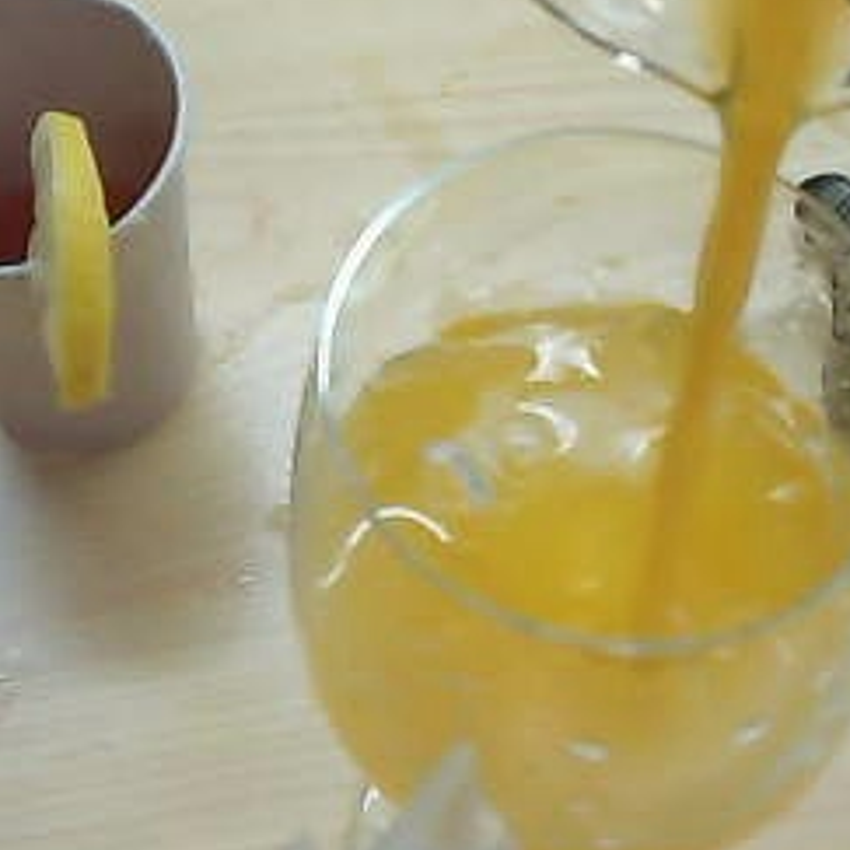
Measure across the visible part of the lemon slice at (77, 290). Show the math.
Actual span ≈ 5.3 cm
Edges: (67, 112), (84, 405)
Span in pixels = √((84 − 67)² + (405 − 112)²) = 293 px
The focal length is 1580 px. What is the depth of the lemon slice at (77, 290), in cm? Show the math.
Distance from the camera = focal length × actual span / span in pixels = 1580 × 5.3 / 293 = 28.6 cm
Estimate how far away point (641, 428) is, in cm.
19.7
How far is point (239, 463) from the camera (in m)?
0.380
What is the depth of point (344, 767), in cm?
34.1
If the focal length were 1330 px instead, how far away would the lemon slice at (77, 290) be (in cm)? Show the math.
Distance from the camera = focal length × actual span / span in pixels = 1330 × 5.3 / 293 = 24.1 cm
